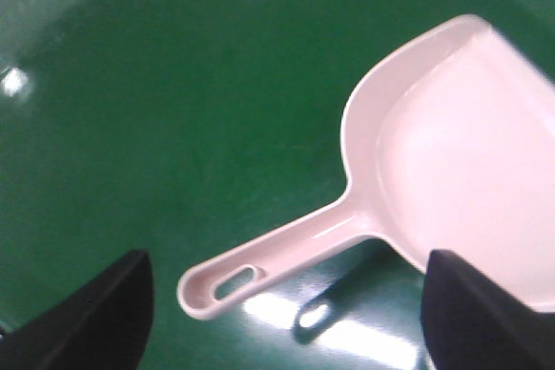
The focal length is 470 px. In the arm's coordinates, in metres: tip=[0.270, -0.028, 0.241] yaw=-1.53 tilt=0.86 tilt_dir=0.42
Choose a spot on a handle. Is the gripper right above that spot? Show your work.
Handle: pixel (308, 240)
Spot straight below the gripper: (419, 331)
Gap right in the image ~ -0.053 m
Gap up in the image ~ 0.050 m
Image right, in the arm's axes = (cos(yaw), sin(yaw)) = (cos(-1.53), sin(-1.53)) = (0.041, -0.999)
Image up, in the arm's axes = (-sin(yaw), cos(yaw)) = (0.999, 0.041)
Move = gap right * image right + gap up * image up = -0.053 * (0.041, -0.999) + 0.050 * (0.999, 0.041) = (0.048, 0.055) m
New position = tip + move = (0.270, -0.028) + (0.048, 0.055) = (0.318, 0.027) m
Length of the move = sqrt(0.048**2 + 0.055**2) = 0.073 m
Lined up (within 0.02 m)? 0.073 >= 0.02, so no
